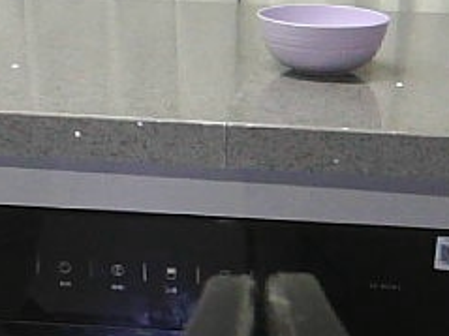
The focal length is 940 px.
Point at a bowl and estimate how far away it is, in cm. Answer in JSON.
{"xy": [316, 38], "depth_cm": 88.3}
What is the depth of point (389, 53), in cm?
106.0
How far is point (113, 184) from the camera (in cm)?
79.5
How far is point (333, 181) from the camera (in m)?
0.780
